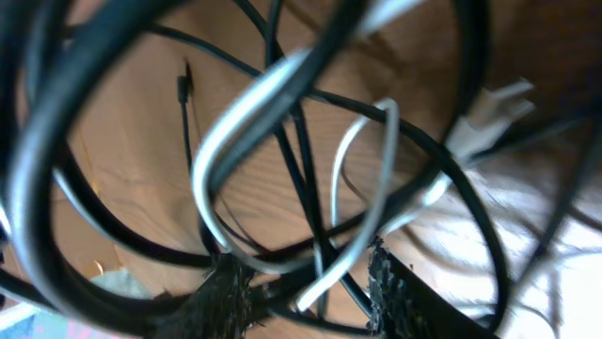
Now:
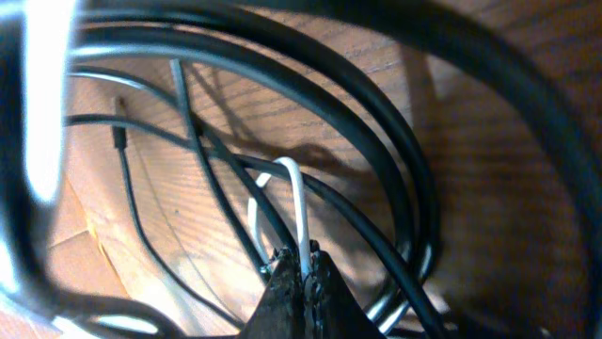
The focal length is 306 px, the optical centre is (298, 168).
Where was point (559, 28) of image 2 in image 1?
out of view
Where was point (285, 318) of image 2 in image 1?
on the gripper
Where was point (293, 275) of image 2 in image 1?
on the gripper
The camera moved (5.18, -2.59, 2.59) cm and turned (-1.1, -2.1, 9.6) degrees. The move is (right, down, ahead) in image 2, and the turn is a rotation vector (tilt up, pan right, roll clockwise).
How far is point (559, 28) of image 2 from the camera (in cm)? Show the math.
Match in image 1: out of view, so can't triangulate
Depth ≈ 4.6 cm
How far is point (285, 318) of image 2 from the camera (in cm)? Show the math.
Match in image 1: it moves with the camera, so can't triangulate
Depth ≈ 6.2 cm
